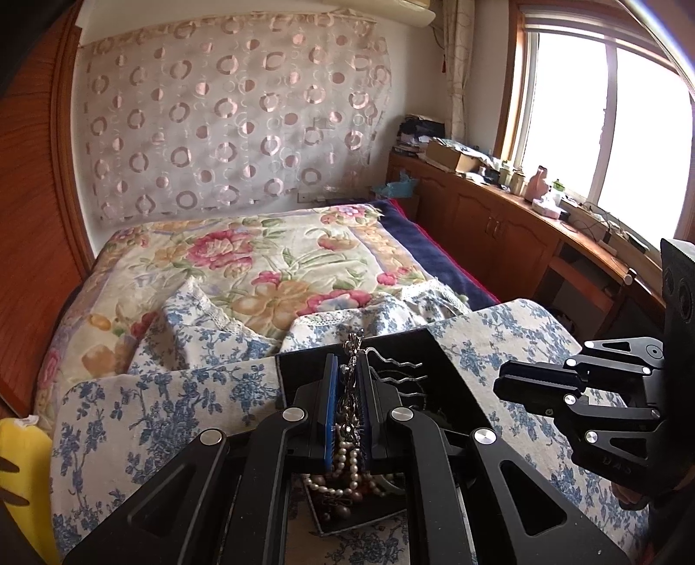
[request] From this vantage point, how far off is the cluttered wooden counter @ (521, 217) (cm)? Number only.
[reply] 110.0
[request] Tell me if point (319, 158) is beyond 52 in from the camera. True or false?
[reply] True
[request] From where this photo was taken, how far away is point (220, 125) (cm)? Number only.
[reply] 135.5
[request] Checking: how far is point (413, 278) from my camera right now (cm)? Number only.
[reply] 89.4
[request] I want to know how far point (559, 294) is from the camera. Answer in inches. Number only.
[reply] 50.6
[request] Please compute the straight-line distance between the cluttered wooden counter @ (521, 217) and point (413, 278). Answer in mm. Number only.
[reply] 767
